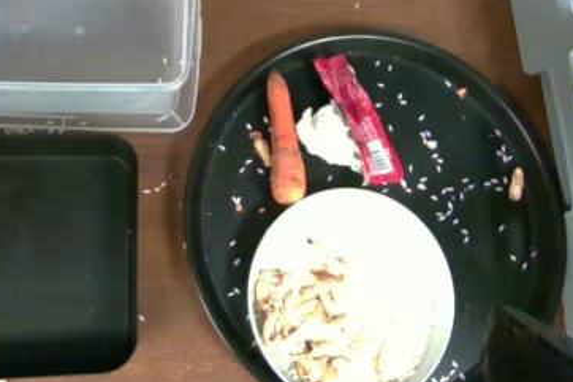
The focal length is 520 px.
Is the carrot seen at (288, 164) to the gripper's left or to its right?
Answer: Right.
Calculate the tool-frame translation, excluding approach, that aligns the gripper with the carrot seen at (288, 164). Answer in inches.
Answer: Right: 1.7 in / down: 5.3 in.
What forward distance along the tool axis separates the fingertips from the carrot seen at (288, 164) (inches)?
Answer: 13.2 in.
